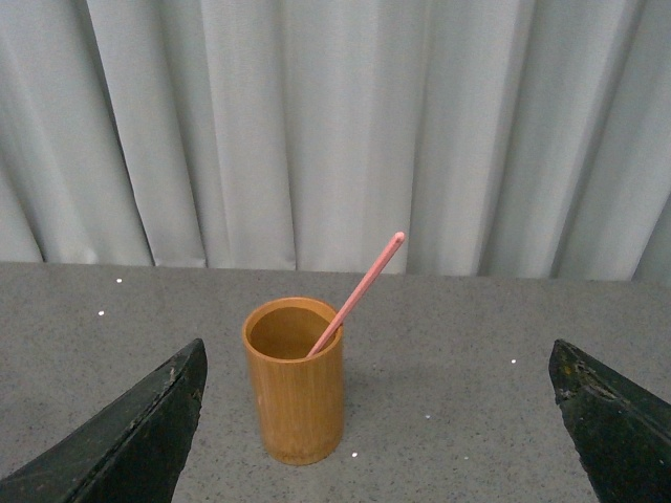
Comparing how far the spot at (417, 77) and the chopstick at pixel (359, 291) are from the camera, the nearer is the chopstick at pixel (359, 291).
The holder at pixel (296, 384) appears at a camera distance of 0.318m.
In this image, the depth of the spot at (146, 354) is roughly 0.488m.
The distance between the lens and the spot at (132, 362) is 0.478m.
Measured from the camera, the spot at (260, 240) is 0.614m away.
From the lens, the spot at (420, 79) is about 0.517m away.
